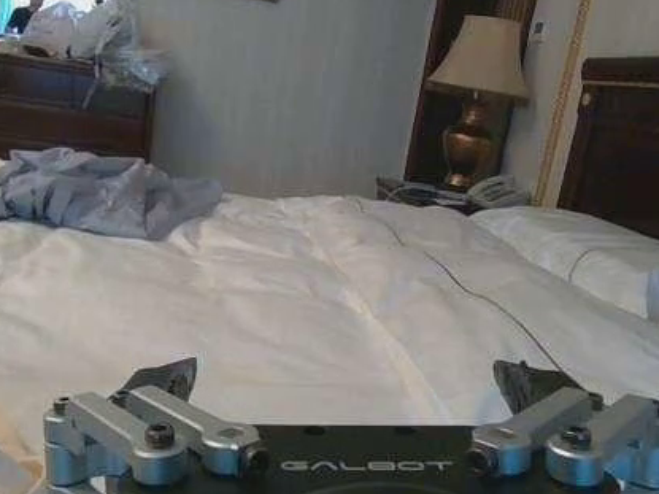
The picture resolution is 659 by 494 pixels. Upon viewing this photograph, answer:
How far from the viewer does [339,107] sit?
3817 millimetres

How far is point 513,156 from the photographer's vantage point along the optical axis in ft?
8.97

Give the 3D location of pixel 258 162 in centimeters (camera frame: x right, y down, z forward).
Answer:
(-43.9, -52.0, 380.8)

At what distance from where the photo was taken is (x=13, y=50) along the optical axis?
294.9 centimetres

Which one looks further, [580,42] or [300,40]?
[300,40]

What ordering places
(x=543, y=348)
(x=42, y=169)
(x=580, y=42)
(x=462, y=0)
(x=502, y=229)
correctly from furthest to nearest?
(x=462, y=0) > (x=580, y=42) > (x=502, y=229) > (x=42, y=169) > (x=543, y=348)

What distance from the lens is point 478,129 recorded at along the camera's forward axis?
103.97 inches

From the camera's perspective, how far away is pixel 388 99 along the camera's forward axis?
387.0cm

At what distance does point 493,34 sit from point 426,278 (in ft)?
5.70

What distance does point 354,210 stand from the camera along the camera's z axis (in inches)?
63.97

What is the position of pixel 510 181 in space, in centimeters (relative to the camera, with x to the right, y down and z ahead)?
(71.0, -25.8, 245.4)

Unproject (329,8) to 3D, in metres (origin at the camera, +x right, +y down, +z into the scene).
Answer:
(0.000, -1.413, 3.640)

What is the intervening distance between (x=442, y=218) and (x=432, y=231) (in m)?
0.18

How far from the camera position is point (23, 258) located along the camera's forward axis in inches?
38.54

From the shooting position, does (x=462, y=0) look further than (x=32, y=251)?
Yes

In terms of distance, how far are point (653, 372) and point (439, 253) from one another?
542mm

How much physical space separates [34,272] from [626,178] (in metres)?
1.75

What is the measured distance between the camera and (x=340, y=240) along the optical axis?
1.34 m

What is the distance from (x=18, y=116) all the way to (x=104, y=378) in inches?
108.09

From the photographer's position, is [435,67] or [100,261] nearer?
[100,261]

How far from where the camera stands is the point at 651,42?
1.97 m

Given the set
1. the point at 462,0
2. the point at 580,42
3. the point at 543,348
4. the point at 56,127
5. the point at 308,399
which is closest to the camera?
the point at 308,399

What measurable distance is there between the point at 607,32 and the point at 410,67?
1.76 m
